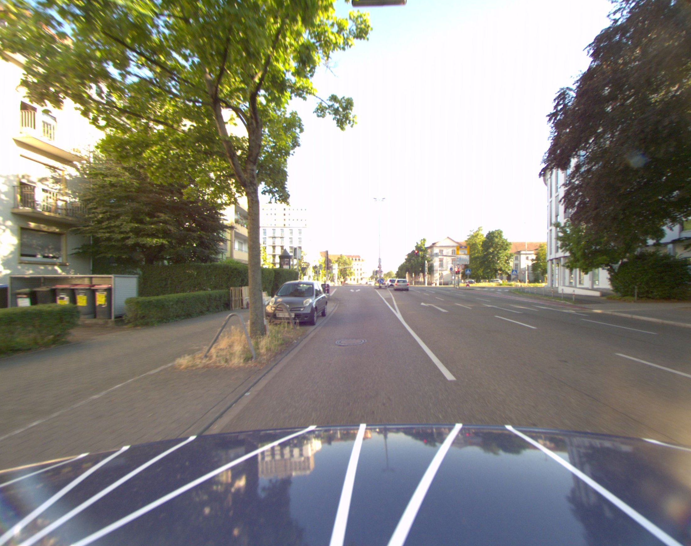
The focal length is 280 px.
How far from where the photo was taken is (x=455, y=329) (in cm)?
865

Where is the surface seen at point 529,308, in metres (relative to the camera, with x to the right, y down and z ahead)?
(10.81, 2.07, 15.79)

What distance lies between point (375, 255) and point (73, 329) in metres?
40.2

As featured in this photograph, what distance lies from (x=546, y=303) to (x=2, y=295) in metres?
26.8

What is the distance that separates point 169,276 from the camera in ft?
48.8

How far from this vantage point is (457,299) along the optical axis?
2129 centimetres

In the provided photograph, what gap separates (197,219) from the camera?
14942mm

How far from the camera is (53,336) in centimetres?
660

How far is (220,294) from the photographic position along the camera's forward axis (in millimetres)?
13594

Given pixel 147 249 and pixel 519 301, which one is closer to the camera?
pixel 147 249

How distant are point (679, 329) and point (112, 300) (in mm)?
18666

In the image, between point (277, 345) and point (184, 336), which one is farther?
point (184, 336)

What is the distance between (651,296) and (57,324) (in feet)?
91.4

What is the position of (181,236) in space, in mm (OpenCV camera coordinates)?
(-7630, -1680, 13955)

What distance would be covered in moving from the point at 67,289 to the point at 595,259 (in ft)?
92.6

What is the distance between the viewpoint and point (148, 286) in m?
14.9

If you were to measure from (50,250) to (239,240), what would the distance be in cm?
2026

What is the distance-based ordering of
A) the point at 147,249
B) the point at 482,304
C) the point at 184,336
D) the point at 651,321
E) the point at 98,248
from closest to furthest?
the point at 184,336, the point at 651,321, the point at 98,248, the point at 147,249, the point at 482,304

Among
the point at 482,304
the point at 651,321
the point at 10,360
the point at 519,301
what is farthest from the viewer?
the point at 519,301

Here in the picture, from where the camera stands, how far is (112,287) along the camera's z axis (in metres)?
9.02

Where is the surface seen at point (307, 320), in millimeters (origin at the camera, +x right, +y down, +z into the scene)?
(-1164, 1543, 9191)

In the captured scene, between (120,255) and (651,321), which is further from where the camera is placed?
(120,255)

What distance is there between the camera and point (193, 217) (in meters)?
14.9
